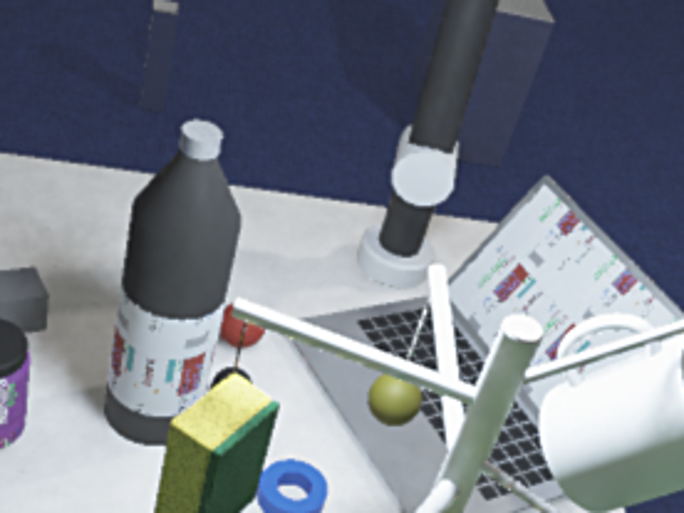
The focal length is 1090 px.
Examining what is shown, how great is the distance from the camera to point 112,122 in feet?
9.257

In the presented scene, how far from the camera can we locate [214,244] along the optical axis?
874mm

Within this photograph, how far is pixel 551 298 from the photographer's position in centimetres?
116.3

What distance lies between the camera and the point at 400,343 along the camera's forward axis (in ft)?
3.855

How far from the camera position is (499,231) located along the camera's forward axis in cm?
123.3

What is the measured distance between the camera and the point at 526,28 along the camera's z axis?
2.839 metres

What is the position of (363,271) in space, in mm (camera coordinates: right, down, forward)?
(26, 18, 1283)

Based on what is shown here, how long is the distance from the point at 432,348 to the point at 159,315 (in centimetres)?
37.0

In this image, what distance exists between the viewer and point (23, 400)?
94.8 centimetres

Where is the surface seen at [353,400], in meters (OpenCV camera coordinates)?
(0.012, 0.145, 1.091)

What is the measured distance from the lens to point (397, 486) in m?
1.012
